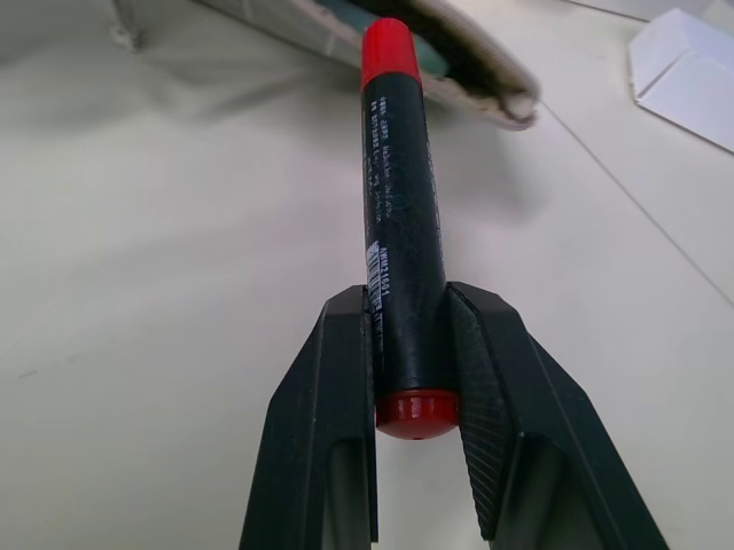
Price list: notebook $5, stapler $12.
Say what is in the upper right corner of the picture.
It is a white, box-like object.

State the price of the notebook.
$5

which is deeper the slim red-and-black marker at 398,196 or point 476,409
slim red-and-black marker at 398,196

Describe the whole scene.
A dark gripper holds a black marker with red ends above a pale, whitish surface. Behind it, near the top, is a blurry beige pouch-like object with something teal inside. A white box-like object sits in the upper right.

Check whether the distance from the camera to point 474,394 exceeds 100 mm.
nope

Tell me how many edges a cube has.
A cube has 12 edges.

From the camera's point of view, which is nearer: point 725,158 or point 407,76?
point 407,76

